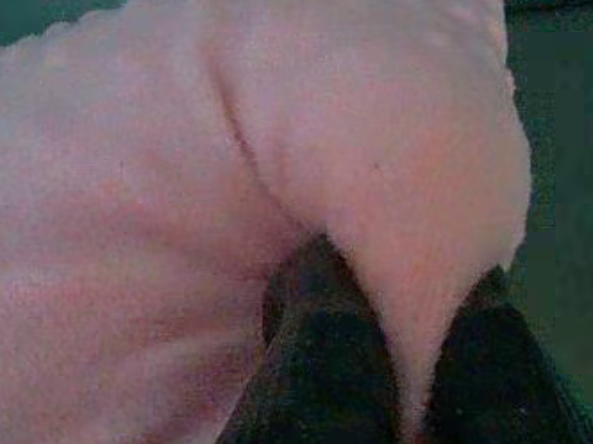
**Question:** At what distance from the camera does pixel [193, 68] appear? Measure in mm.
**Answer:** Maybe 113 mm.

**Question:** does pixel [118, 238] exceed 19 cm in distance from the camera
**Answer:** No.

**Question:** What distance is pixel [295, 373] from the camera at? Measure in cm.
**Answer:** I'd say 6.5 cm.

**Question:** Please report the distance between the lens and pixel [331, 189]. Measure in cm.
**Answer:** It's about 8.2 cm away.

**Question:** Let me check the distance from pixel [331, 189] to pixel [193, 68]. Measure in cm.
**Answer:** Roughly 4.2 cm in a straight line.

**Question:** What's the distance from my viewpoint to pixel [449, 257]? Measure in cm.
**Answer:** Roughly 7.3 cm.

